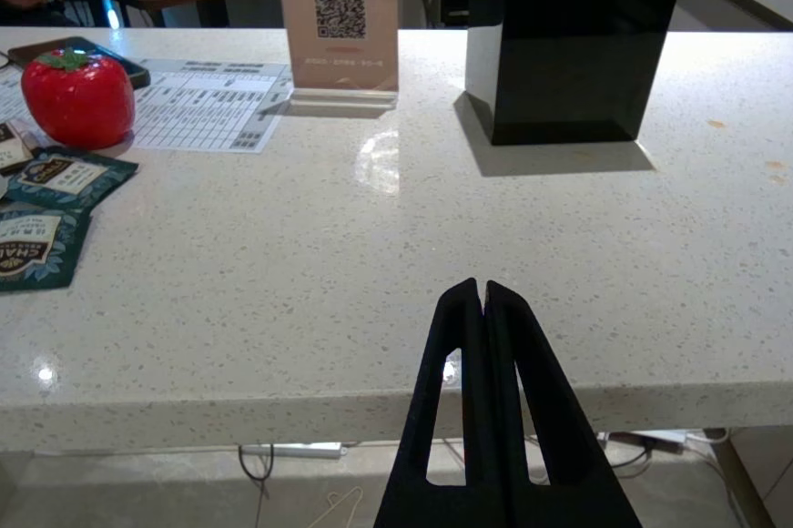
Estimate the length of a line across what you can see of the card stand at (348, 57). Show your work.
Actual size ≈ 10.4 cm
Endpoints: (289, 57), (398, 57)
Size in pixels = 398 - 289 = 109 px
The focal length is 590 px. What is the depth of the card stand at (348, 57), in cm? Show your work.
Depth = focal length · actual size / size in pixels = 590 · 10.4 / 109 = 56.3 cm
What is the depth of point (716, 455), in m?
1.290
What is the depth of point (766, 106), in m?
0.597
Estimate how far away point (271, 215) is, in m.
0.430
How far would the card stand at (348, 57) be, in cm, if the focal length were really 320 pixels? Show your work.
Depth = focal length · actual size / size in pixels = 320 · 10.4 / 109 = 30.5 cm
